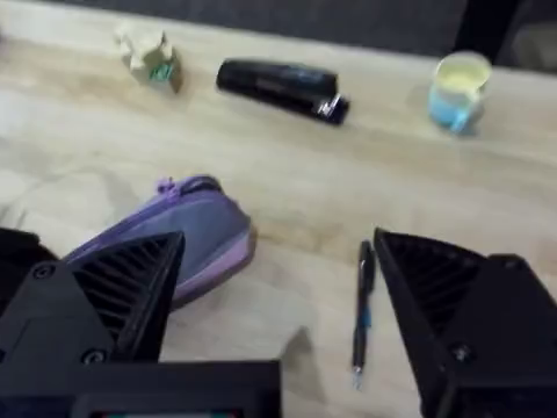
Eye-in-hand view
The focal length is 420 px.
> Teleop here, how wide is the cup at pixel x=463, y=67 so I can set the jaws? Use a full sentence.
The span of the cup at pixel x=463, y=67 from edge to edge is 5.4 cm.
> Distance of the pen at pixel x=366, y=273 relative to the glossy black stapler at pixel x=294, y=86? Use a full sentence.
A straight line from the glossy black stapler at pixel x=294, y=86 to the pen at pixel x=366, y=273 would be 23.9 cm long.
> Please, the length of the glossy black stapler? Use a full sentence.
Physically, the glossy black stapler is about 17.4 cm in length.
